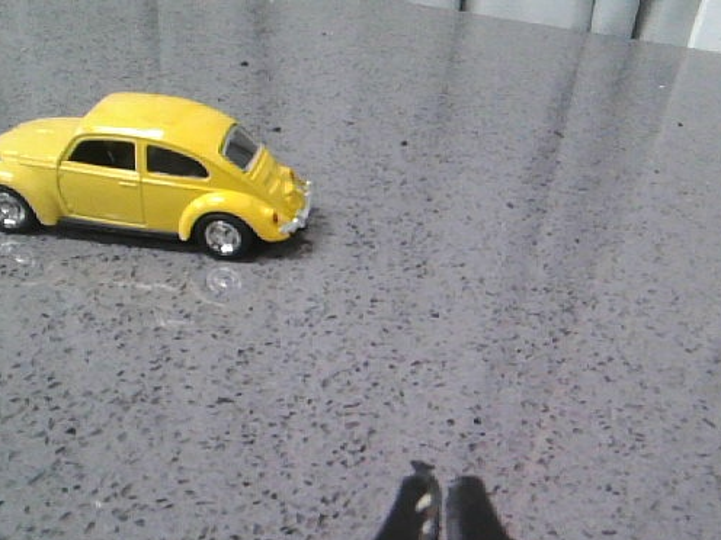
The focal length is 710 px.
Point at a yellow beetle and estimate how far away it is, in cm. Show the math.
Position in the image: (153, 163)
Endpoints: (136, 231), (153, 94)
Apparent size = √((153 - 136)² + (231 - 94)²) = 138 px
Actual size ≈ 4.7 cm
Distance from the camera = focal length × actual size / apparent size = 710 × 4.7 / 138 = 24.2 cm
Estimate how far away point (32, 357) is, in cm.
19.3
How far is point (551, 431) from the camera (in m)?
0.198
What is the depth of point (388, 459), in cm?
18.2
